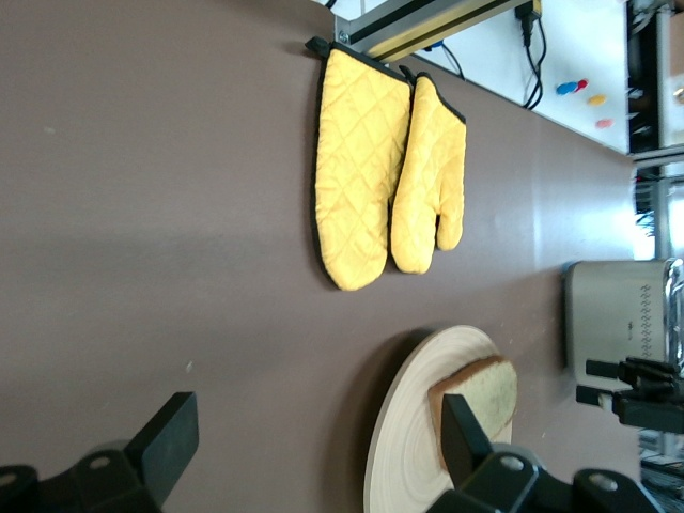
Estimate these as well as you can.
Question for the scene: gripper goes 20 centimetres ahead in its facing direction — is the bread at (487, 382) still beyond it? Yes or no?
Yes.
Which way is the bread from the gripper, left or right?
Right.
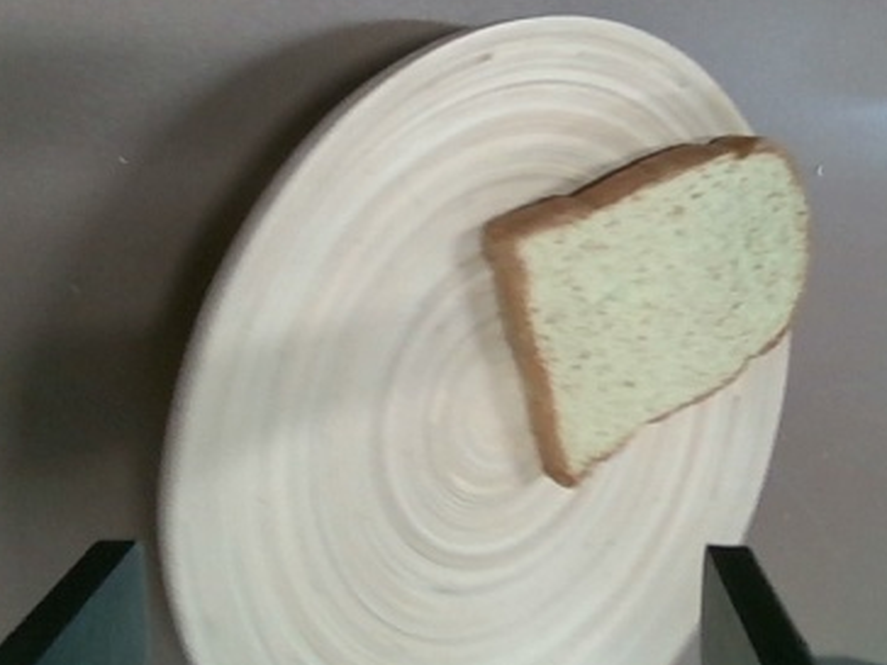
Question for the scene: gripper goes 30 centimetres ahead in its facing direction — is the plate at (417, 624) still beyond it? Yes or no?
No.
Which way is the plate from the gripper, left or right?
Left.
